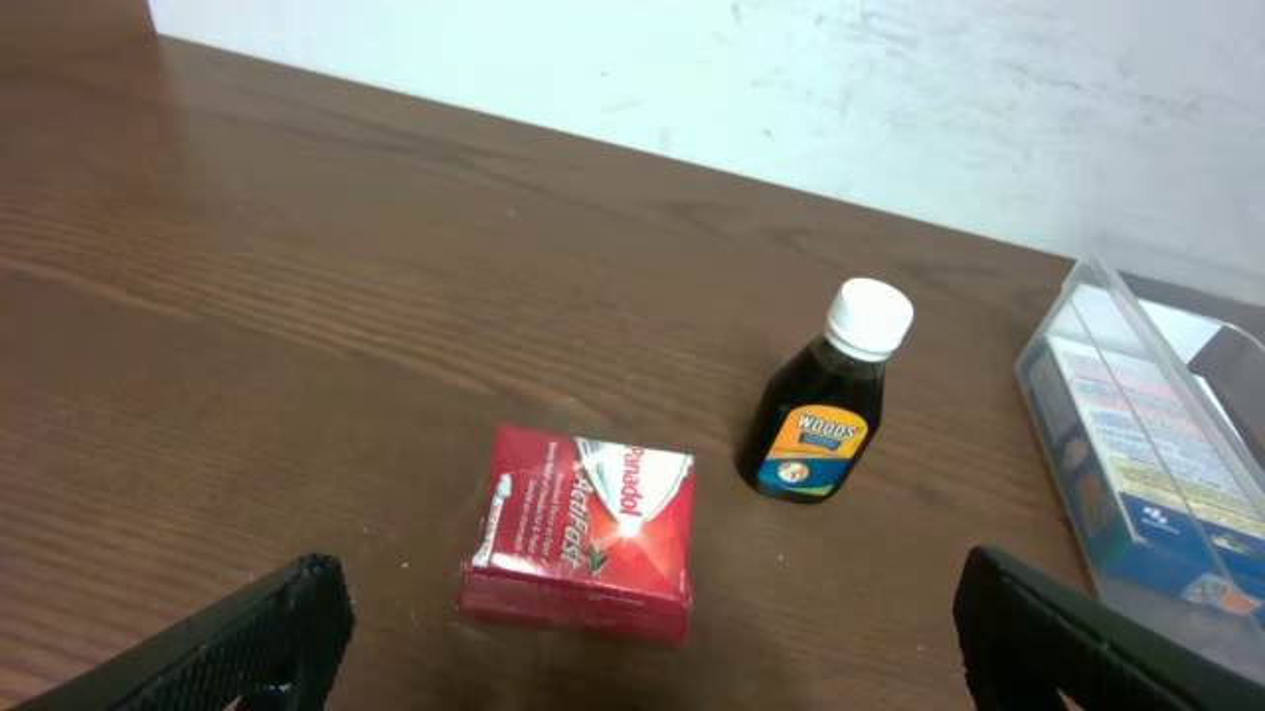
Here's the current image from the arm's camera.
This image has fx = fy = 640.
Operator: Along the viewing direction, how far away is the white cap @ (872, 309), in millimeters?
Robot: 251 mm.
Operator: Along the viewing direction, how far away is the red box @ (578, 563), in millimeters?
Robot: 231 mm.
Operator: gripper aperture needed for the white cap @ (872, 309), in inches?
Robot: I'd put it at 1 in.
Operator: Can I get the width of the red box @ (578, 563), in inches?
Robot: My estimate is 3 in.
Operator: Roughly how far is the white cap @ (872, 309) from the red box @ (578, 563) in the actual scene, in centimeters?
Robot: I'd say 15 cm.
